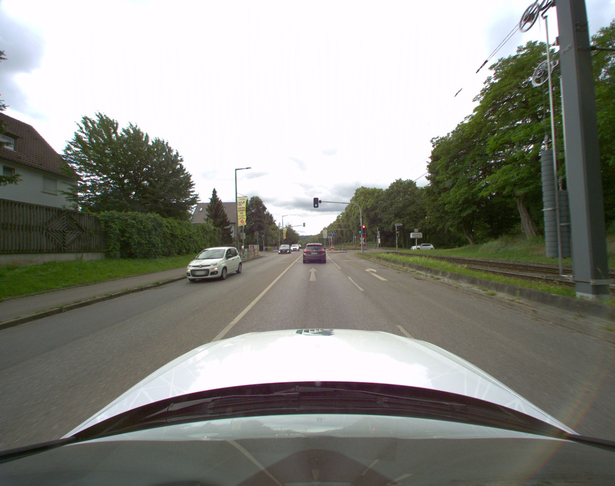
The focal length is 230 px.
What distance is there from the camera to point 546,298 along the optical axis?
4881 mm

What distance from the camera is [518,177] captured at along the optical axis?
55.7 ft

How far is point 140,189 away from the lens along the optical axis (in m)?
19.0

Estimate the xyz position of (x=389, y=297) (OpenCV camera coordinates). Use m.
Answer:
(2.09, 1.50, 6.25)

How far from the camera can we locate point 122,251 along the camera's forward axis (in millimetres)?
14052

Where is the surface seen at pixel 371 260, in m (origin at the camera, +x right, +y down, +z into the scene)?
(4.67, 1.45, 18.10)

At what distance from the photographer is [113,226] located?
12758mm

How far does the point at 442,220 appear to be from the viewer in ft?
98.1

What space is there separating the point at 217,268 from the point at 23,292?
5824 millimetres

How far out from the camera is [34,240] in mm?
9604

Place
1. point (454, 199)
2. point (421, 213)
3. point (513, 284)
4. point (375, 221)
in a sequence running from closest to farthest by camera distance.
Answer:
point (513, 284) < point (454, 199) < point (421, 213) < point (375, 221)

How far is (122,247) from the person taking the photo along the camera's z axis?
45.8 feet

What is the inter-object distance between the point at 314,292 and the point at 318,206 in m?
18.3

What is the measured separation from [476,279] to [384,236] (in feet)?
151

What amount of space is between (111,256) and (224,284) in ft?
28.7

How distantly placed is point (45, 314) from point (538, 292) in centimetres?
1152

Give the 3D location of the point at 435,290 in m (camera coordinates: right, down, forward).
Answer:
(3.82, 1.49, 7.13)

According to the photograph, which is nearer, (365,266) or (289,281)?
(289,281)

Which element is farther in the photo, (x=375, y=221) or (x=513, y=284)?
(x=375, y=221)

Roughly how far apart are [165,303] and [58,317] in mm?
2275

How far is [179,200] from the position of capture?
886 inches

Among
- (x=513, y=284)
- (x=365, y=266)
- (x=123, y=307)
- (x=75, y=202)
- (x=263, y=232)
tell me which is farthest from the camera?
(x=263, y=232)

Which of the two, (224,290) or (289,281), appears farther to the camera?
(289,281)
